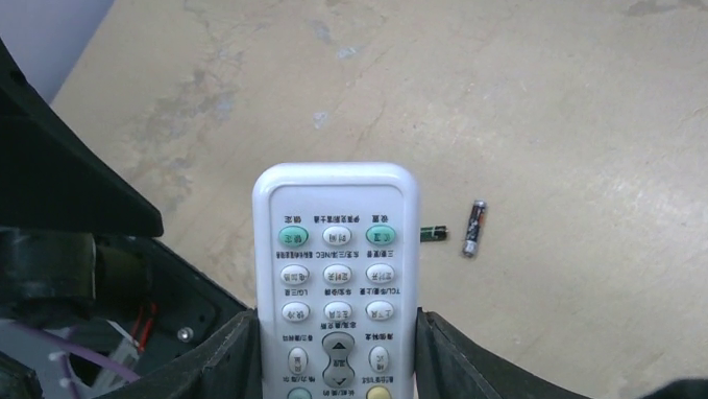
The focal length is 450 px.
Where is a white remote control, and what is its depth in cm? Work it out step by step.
Position in the image: (336, 209)
Edges: (260, 321), (414, 321)
Apparent size = 414 - 260 = 154 px
Physical size ≈ 4.6 cm
Depth = focal length · physical size / apparent size = 450 · 4.6 / 154 = 13.4 cm
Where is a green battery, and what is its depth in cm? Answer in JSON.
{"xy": [434, 234], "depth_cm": 35.7}
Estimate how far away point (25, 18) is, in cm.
50.5
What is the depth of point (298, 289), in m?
0.13
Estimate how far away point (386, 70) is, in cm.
41.0
